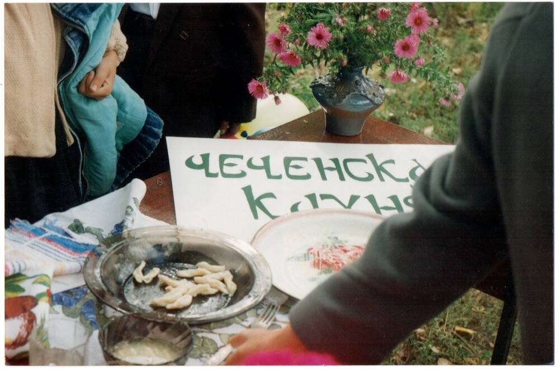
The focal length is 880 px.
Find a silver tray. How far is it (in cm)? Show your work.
Location: (172, 259)
Endpoints: (83, 268), (271, 276)
Size in pixels = √((271 − 83)² + (276 − 268)²) = 188 px
True size ≈ 31.7 cm
Depth = focal length × true size ÷ size in pixels = 880 × 31.7 ÷ 188 = 148.4 cm
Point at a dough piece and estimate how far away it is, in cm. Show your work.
Location: (171, 296)
Endpoints: (151, 305), (191, 284)
Size in pixels = √((191 − 151)² + (305 − 284)²) = 45 px
True size ≈ 7.3 cm
Depth = focal length × true size ÷ size in pixels = 880 × 7.3 ÷ 45 = 142.8 cm
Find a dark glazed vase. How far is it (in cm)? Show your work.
Location: (347, 100)
Endpoints: (326, 129), (366, 76)
Size in pixels = √((366 − 326)² + (129 − 76)²) = 66 px
True size ≈ 14.6 cm
Depth = focal length × true size ÷ size in pixels = 880 × 14.6 ÷ 66 = 194.7 cm
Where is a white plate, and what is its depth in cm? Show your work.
Location: (313, 246)
Endpoints: (268, 263), (383, 217)
Size in pixels = √((383 − 268)² + (263 − 217)²) = 124 px
True size ≈ 22.3 cm
Depth = focal length × true size ÷ size in pixels = 880 × 22.3 ÷ 124 = 158.3 cm
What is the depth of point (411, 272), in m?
1.498
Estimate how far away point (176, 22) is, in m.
1.860
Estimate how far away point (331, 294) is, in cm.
147.8
